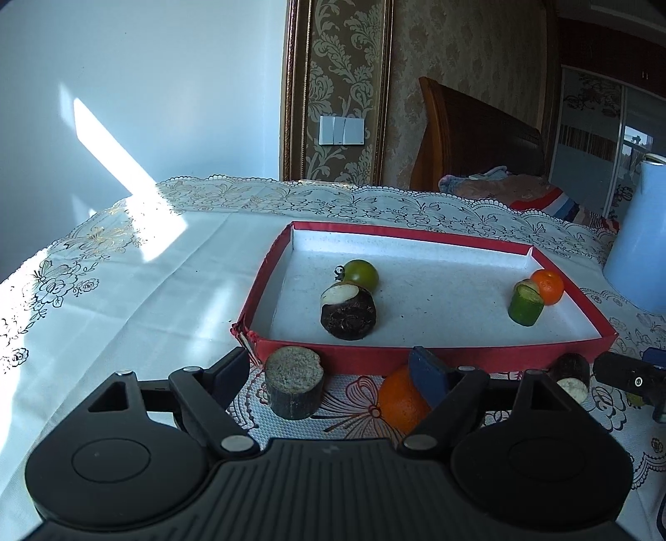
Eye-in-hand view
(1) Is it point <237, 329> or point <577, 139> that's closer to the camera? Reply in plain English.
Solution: Point <237, 329>, it seems.
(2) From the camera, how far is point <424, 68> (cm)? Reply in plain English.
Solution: It's about 102.9 centimetres away.
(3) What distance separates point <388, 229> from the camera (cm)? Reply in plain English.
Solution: I'd say 34.3 centimetres.
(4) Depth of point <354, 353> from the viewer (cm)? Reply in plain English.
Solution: Approximately 18.0 centimetres.
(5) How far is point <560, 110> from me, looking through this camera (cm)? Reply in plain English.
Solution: Roughly 238.1 centimetres.
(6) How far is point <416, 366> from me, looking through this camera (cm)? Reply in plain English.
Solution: Maybe 12.5 centimetres.
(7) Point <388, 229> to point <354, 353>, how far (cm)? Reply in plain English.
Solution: Around 19.8 centimetres.
